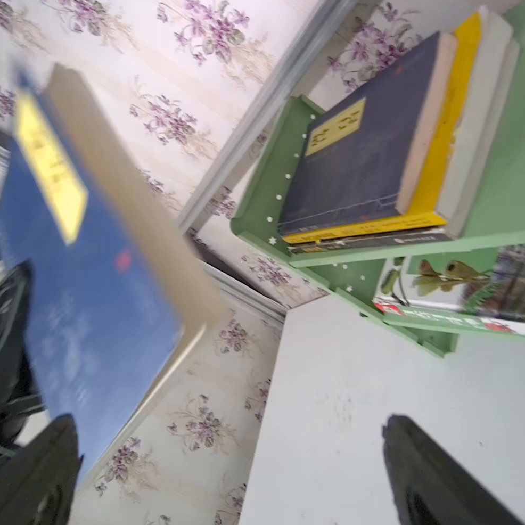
Which word wrongly describes where the yellow book located at (420, 216) is relative to the yellow label located at (66, 195), left or right?

left

If you're looking at the yellow label located at (66, 195) in the image and want to look at the yellow book located at (420, 216) next, which way do you shift your gaze, left or right?

right

